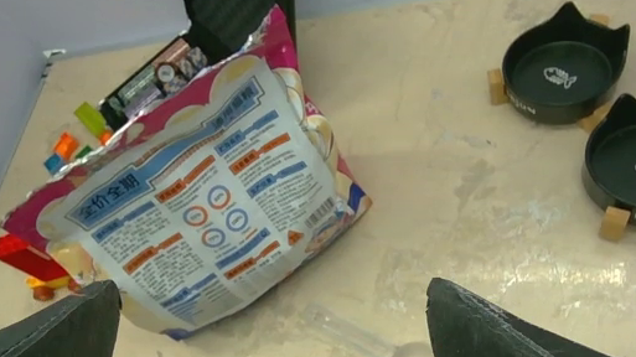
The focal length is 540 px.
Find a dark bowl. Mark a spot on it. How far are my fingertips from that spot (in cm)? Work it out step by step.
Where the fingertips would meet: at (267, 322), depth ~ 14.8 cm
Dark bowl: at (564, 57), depth ~ 64.0 cm
Forward = object depth - fingertip depth = 64.0 - 14.8 = 49.2 cm
Right of the fingertips ~ 35.0 cm
Down from the fingertips ~ -22.9 cm
Total distance = sqrt(forward**2 + right**2 + down**2) = sqrt(49.2**2 + 35.0**2 + (-22.9)**2) = 64.6 cm
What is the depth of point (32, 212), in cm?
47.1
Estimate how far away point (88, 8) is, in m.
0.996
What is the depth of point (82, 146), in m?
0.949
